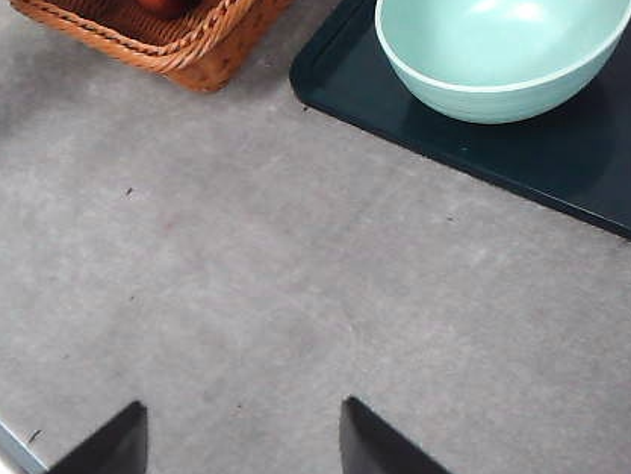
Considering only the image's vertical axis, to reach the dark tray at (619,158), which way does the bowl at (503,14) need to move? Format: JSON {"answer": "down"}
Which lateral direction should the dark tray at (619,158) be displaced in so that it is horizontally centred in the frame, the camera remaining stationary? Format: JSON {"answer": "left"}
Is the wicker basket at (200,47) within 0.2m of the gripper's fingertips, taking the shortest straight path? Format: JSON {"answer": false}
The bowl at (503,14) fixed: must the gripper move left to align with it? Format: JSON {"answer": false}
